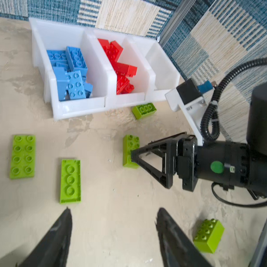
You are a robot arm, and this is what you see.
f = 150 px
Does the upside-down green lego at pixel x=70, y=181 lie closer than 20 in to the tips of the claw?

Yep

